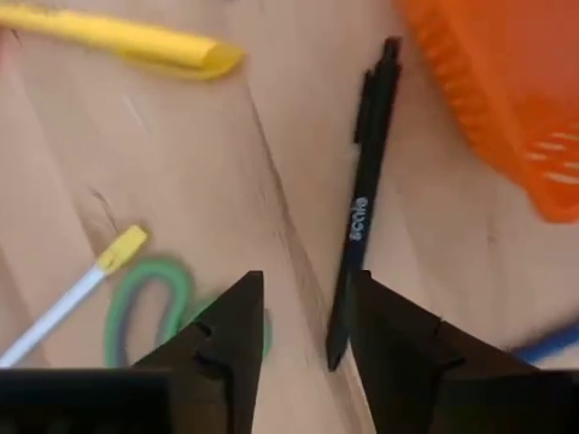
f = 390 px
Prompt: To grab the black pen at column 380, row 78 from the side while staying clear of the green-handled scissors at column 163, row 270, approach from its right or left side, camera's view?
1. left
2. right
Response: 2. right

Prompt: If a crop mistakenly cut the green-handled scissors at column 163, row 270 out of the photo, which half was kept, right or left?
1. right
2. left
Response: 1. right

